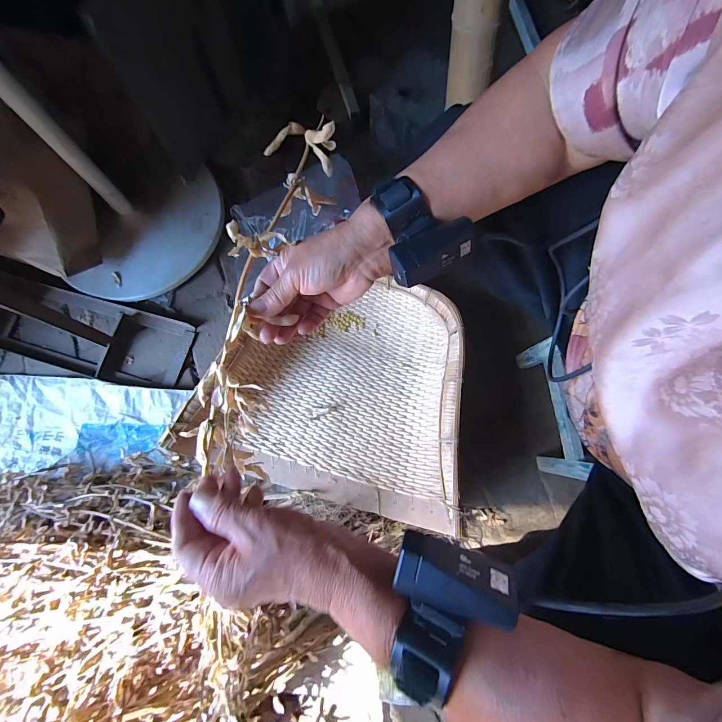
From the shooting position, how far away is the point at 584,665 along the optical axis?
0.205m

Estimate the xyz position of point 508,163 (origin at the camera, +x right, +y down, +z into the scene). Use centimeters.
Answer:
(11.6, -15.6, 26.6)

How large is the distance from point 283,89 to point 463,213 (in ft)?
3.021

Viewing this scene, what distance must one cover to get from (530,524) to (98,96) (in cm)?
120.0

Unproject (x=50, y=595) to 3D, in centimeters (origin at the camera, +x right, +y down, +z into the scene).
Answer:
(-48.1, 36.2, 52.3)

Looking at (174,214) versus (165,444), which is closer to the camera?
(165,444)

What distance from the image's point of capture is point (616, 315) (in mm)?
221

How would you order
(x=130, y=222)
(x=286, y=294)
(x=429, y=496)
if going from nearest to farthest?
(x=286, y=294) → (x=429, y=496) → (x=130, y=222)

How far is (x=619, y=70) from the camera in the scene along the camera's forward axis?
0.205 m

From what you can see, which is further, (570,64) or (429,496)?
(429,496)

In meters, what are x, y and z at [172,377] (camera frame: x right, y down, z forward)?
(-0.407, 0.036, 0.730)

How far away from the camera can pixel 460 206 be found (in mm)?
284

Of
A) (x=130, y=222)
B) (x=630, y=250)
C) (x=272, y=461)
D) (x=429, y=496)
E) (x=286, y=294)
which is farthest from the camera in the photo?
(x=130, y=222)

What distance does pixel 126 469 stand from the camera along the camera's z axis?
2.275 feet

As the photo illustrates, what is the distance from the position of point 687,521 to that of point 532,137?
0.278 m

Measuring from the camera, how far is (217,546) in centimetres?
23.5

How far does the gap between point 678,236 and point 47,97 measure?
950 mm

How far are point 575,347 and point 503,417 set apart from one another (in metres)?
0.393

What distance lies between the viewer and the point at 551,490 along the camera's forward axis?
67.4 centimetres

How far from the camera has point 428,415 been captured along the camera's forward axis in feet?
1.974

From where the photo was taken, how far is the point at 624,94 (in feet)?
0.689

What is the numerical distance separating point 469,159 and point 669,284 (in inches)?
6.41

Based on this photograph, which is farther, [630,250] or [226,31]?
[226,31]
